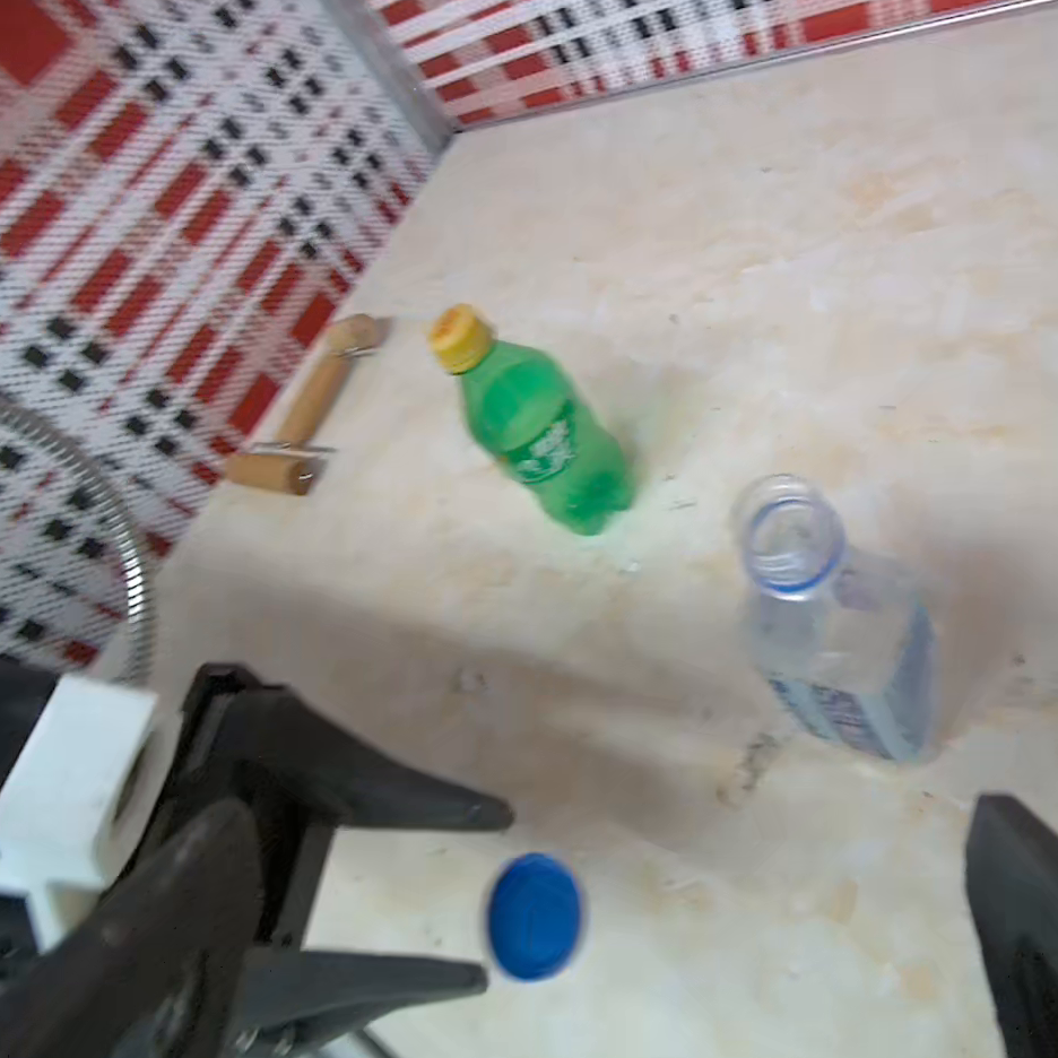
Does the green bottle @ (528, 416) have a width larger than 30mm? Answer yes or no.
Yes.

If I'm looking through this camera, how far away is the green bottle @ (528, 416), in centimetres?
40.2cm.

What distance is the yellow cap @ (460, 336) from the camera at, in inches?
14.8in.

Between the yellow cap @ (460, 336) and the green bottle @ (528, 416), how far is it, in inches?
2.1in.

